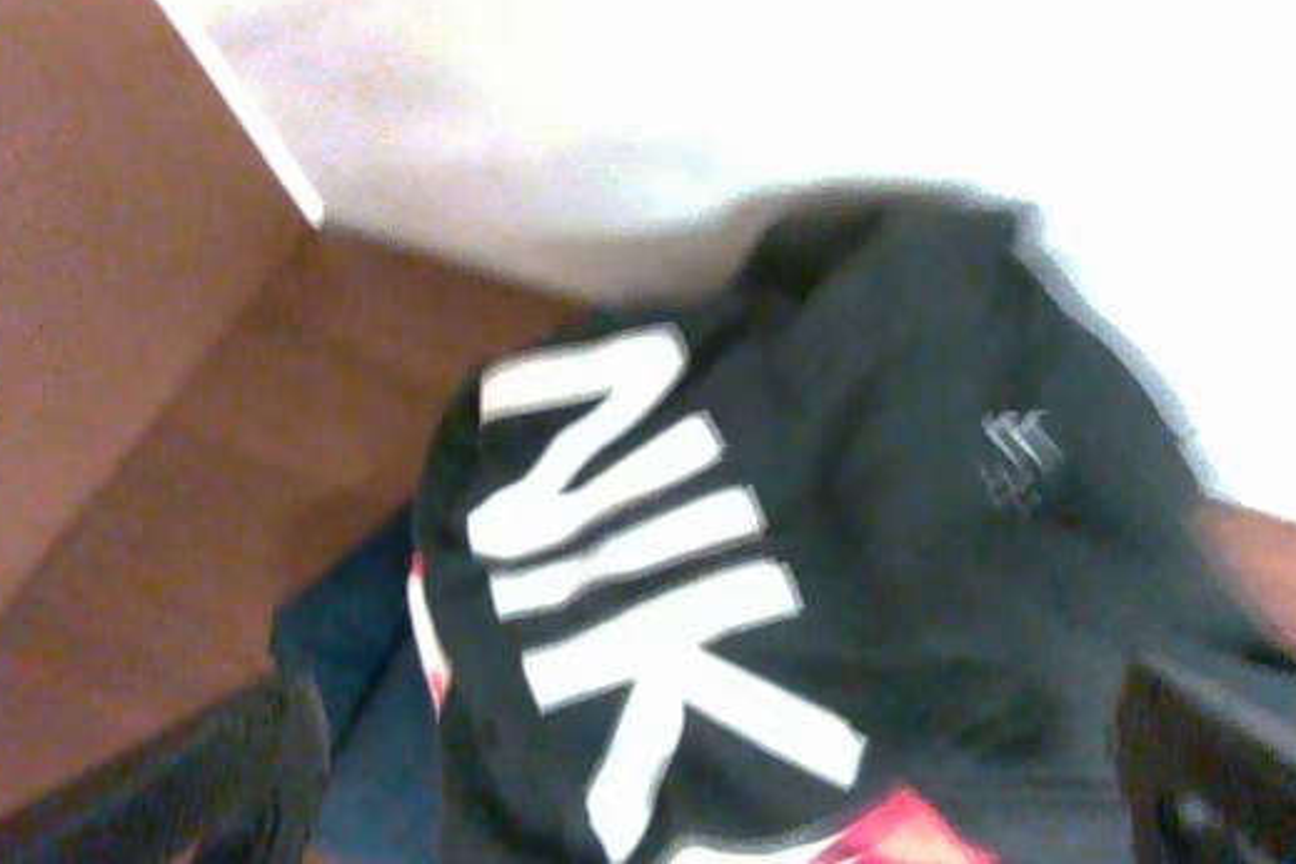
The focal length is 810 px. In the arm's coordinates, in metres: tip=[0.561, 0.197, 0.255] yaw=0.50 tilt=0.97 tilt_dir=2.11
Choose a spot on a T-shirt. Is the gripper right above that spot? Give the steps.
T-shirt: at (812, 560)
Spot straight below the gripper: (743, 794)
Gap right in the picture ≈ 0.020 m
Gap up in the picture ≈ 0.060 m
Picture right, in the arm's axes = (cos(yaw), sin(yaw)) = (cos(0.50), sin(0.50)) = (0.878, 0.479)
Picture up, in the arm's axes = (-sin(yaw), cos(yaw)) = (-0.479, 0.878)
Move = gap right × picture right + gap up × picture up = 0.020 × (0.878, 0.479) + 0.060 × (-0.479, 0.878) = (-0.011, 0.062) m
Target = tip + move = (0.561, 0.197) + (-0.011, 0.062) = (0.550, 0.259) m
Length of the move = √((-0.011)² + 0.062²) = 0.063 m
Lined up (within 0.02 m)? 0.063 ≥ 0.02, so no
